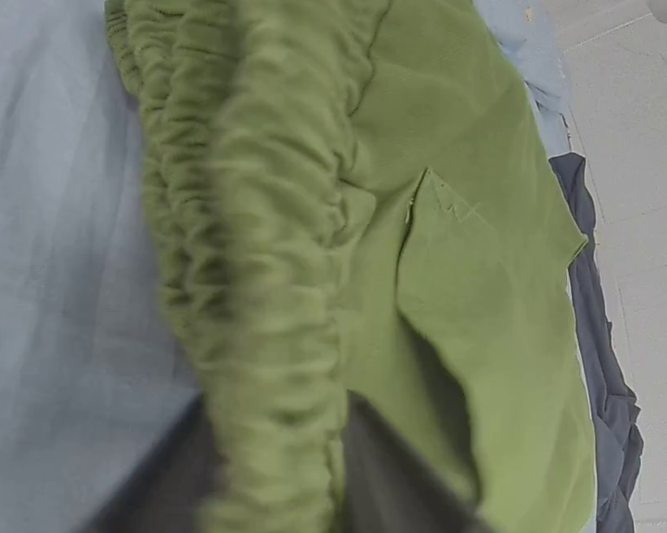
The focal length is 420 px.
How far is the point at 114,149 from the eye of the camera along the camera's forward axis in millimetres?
80

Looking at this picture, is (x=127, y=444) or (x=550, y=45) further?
(x=550, y=45)

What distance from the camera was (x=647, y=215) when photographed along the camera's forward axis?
871mm

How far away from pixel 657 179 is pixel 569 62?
44.5cm

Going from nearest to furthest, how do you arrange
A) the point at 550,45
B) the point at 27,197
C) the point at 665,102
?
the point at 27,197
the point at 550,45
the point at 665,102

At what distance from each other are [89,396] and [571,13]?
4.914 feet

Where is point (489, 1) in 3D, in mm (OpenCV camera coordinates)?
(224, -347, 486)

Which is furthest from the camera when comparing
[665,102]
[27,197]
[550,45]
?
[665,102]

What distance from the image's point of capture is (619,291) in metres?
0.889

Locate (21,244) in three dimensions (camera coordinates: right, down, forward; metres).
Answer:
(-0.054, -0.002, 0.063)

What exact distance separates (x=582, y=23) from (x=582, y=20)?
1.1 centimetres

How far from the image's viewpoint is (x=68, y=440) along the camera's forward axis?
2.59 inches

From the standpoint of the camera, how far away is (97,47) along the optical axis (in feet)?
0.254

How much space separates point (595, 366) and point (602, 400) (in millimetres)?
53

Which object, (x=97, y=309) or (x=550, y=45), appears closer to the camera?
(x=97, y=309)

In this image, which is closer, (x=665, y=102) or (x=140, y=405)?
(x=140, y=405)

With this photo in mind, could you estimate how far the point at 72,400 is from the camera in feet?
0.221

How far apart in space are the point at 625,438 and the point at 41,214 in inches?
29.28

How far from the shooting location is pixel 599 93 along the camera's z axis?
99.2 cm

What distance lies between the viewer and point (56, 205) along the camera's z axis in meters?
0.069

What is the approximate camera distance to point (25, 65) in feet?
0.206

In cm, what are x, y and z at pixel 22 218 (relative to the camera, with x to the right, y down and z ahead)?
(-5.5, -0.6, 6.3)
